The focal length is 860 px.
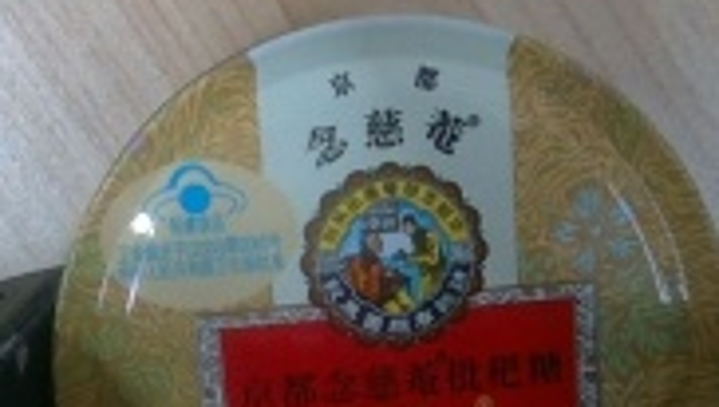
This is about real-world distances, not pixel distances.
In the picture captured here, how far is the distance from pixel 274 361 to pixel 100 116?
44mm

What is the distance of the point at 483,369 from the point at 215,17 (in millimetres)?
54

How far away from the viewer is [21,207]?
104 millimetres

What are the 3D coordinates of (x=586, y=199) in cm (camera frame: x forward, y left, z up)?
(8.0, -2.0, 0.0)

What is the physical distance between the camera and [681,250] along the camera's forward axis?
82 millimetres

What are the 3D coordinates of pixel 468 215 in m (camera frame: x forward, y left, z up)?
(0.078, -0.010, -0.001)

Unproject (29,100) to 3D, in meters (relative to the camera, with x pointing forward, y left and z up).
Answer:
(0.103, 0.040, 0.012)

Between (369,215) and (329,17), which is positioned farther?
(329,17)

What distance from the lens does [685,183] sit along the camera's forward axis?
82 mm

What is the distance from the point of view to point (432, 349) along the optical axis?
0.257 feet

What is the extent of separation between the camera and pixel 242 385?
7.7 cm

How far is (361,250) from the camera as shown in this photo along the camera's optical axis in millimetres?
77

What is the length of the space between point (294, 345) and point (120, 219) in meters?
0.02

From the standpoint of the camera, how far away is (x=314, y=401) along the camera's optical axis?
0.08 metres

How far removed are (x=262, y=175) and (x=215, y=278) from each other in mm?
10

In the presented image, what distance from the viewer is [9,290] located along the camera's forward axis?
3.94 inches

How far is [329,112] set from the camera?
3.01 inches

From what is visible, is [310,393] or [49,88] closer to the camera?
[310,393]

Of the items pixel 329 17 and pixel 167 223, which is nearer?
pixel 167 223

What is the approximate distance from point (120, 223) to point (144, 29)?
0.04 meters
